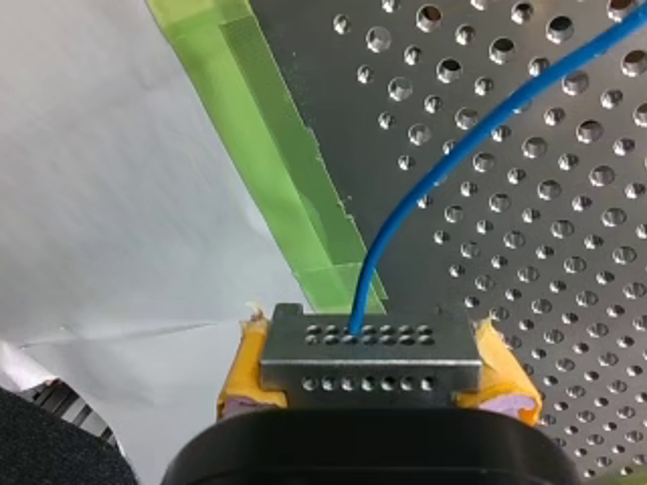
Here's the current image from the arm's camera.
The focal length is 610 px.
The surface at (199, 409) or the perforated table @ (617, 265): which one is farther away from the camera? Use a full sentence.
Comparing how far the surface at (199, 409) and the perforated table @ (617, 265) are from the camera, the farther is the surface at (199, 409).
